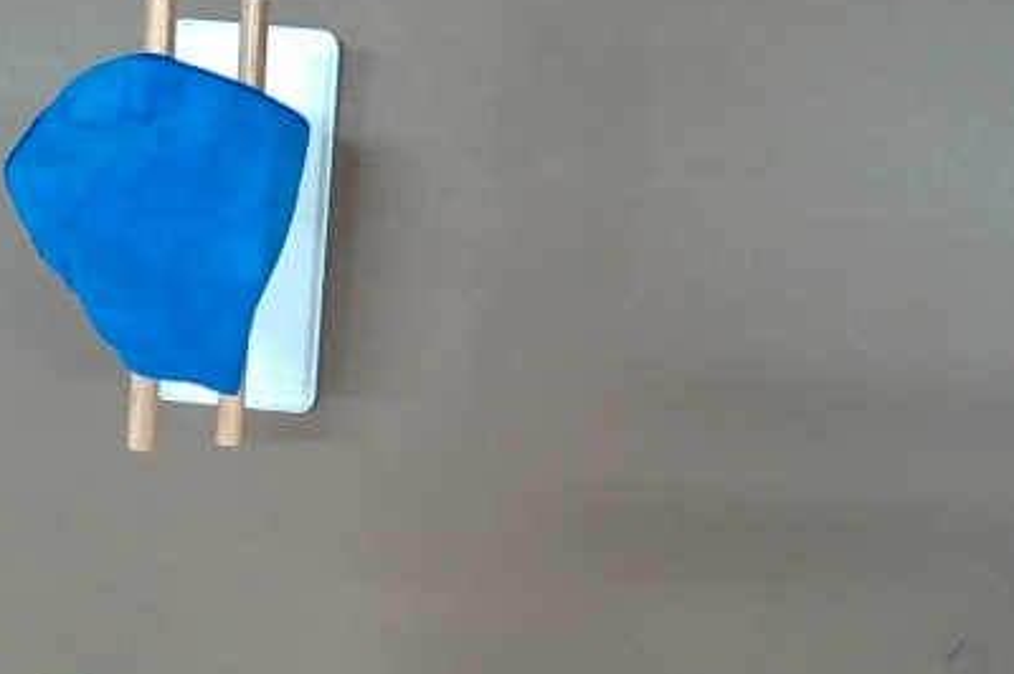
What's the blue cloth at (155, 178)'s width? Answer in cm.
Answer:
The true width of the blue cloth at (155, 178) is 14.1 centimeters.
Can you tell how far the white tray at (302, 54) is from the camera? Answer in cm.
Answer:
The distance from the camera to the white tray at (302, 54) is 60.9 centimeters.
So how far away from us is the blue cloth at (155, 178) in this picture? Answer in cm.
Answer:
The blue cloth at (155, 178) sits 48.3 centimeters from the camera.
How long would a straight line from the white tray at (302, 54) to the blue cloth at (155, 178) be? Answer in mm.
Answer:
The blue cloth at (155, 178) lies at a distance from the white tray at (302, 54) of about 172 millimeters.
